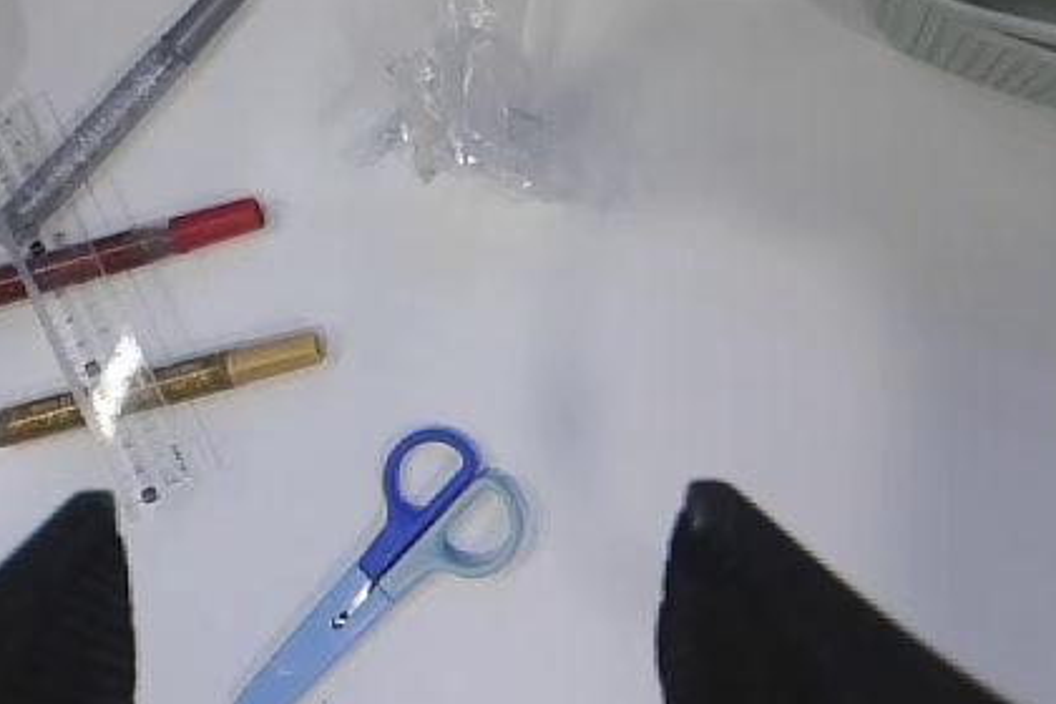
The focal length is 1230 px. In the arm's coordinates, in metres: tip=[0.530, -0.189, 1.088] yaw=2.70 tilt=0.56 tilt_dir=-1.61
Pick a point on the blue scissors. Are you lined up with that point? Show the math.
Blue scissors: pixel (383, 574)
Spot straight below the gripper: (582, 409)
Gap right in the image ~ -0.067 m
Gap up in the image ~ -0.055 m
Image right, in the arm's axes = (cos(yaw), sin(yaw)) = (cos(2.70), sin(2.70)) = (-0.904, 0.427)
Image up, in the arm's axes = (-sin(yaw), cos(yaw)) = (-0.427, -0.904)
Move = gap right * image right + gap up * image up = -0.067 * (-0.904, 0.427) + (-0.055) * (-0.427, -0.904) = (0.084, 0.021) m
Target = tip + move = (0.530, -0.189) + (0.084, 0.021) = (0.614, -0.168) m
Distance to move = sqrt(0.084**2 + 0.021**2) = 0.087 m
Lined up (within 0.02 m)? 0.087 >= 0.02, so no
